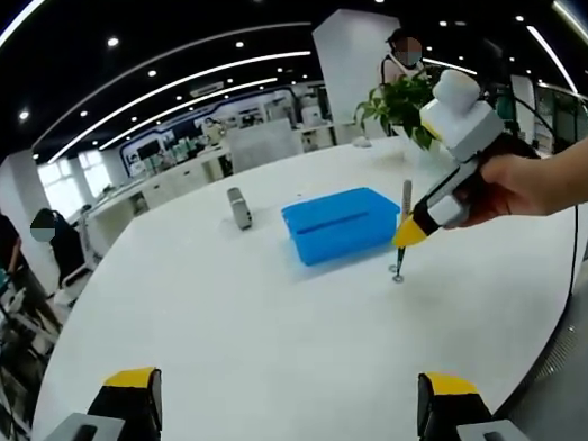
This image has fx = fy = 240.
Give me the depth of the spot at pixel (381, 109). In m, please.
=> Estimated at 0.69 m.
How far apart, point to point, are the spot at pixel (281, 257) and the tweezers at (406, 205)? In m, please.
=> Straight line: 0.21 m.
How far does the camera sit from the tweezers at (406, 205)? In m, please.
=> Around 0.25 m.
